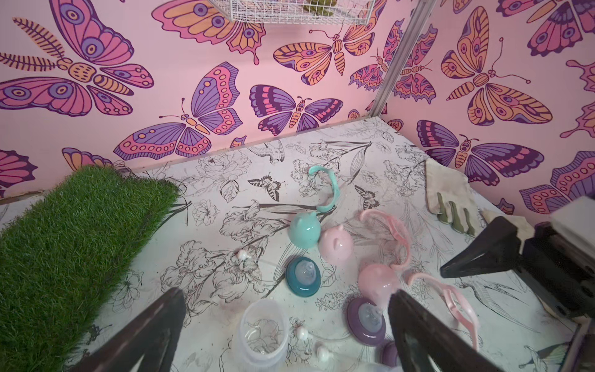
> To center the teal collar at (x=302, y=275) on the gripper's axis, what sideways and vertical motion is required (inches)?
1.0 inches to the right, then 8.5 inches down
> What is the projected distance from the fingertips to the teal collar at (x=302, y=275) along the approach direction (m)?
0.197 meters
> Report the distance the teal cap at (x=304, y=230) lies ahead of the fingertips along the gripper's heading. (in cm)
26.7 centimeters
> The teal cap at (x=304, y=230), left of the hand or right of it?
right
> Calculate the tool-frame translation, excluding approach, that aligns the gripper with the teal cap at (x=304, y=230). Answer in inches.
1.3 inches to the right, then 7.0 inches down
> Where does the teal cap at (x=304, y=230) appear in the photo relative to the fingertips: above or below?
above
